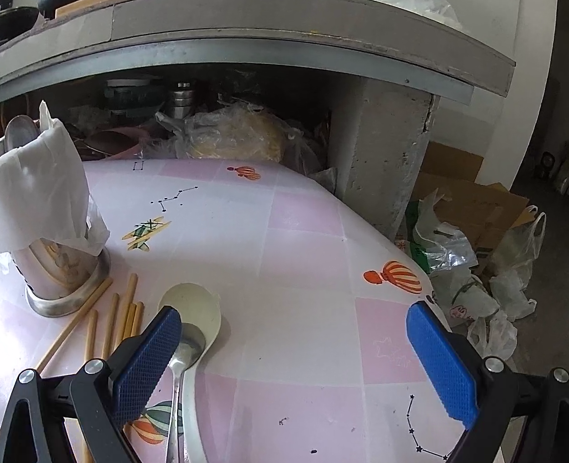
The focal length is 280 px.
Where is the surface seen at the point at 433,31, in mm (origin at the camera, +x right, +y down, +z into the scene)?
(200, -272, 267)

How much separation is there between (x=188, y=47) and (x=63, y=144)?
255 millimetres

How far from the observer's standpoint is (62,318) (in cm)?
20.5

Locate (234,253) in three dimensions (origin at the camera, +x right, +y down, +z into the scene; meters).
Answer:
(-0.056, 0.024, 0.313)

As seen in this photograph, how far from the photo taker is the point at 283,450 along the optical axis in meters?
0.15

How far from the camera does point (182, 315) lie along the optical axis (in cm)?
21.9

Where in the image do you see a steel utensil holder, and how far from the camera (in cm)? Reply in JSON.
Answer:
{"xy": [61, 280], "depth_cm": 20.4}

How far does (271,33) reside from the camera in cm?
28.4

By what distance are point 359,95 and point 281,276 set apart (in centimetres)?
31.3

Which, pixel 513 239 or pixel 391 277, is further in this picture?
pixel 513 239

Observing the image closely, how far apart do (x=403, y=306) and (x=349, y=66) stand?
1.085 ft

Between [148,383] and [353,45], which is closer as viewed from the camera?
[148,383]

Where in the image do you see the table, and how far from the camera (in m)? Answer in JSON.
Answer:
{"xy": [295, 248], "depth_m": 0.330}

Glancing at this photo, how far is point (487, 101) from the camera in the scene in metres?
0.81

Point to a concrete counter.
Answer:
[250,38]

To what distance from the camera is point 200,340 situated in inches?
8.16

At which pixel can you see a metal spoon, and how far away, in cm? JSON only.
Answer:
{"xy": [177, 389], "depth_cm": 17.8}

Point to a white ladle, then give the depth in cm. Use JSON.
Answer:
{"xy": [201, 308], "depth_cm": 22.2}

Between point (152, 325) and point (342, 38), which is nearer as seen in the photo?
point (152, 325)

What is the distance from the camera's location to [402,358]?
22.1 centimetres

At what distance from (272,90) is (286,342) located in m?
0.79

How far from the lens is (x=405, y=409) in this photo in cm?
17.9
